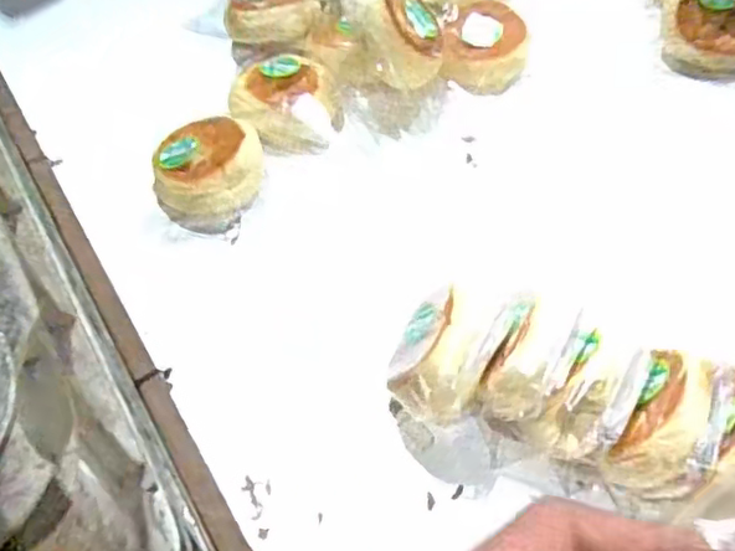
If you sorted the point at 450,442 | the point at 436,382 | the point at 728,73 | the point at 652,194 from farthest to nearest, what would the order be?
the point at 728,73
the point at 652,194
the point at 450,442
the point at 436,382

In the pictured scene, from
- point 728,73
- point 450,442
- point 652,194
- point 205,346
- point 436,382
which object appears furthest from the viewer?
point 728,73

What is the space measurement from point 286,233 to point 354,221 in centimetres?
5.6

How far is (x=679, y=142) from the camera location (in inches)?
24.50

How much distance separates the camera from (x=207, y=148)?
58.9 cm

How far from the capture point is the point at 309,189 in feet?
2.00

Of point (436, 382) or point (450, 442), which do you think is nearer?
point (436, 382)

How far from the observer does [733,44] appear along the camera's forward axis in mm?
654

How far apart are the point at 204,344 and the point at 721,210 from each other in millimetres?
412

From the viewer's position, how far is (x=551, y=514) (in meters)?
0.17

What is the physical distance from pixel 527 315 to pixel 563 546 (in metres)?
0.28

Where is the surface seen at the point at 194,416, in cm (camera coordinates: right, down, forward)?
(-11.6, 9.4, 49.9)

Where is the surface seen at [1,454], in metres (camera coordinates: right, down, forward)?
(-0.095, 0.047, 0.194)

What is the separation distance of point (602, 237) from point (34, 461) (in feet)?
1.55

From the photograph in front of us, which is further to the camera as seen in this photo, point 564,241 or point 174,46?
point 174,46

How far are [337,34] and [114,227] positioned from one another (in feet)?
0.89

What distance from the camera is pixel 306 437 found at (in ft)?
1.63

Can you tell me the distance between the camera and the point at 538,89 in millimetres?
655

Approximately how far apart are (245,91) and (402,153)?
0.14m

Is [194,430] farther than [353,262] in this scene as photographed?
No

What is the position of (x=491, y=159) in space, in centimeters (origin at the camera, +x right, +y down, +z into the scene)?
(10.2, -9.6, 61.8)

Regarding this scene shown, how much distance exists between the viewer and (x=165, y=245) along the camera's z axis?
22.82 inches

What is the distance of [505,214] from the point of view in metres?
0.58
